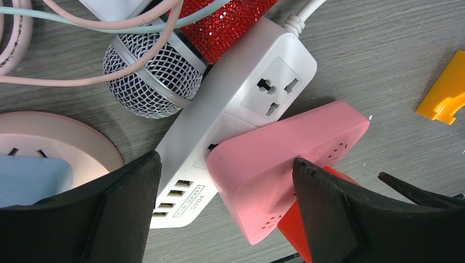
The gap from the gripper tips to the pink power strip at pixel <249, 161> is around 2.0 cm.
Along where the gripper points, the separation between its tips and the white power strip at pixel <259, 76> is 2.4 cm.
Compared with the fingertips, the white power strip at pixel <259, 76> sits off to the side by 1.8 cm to the right.
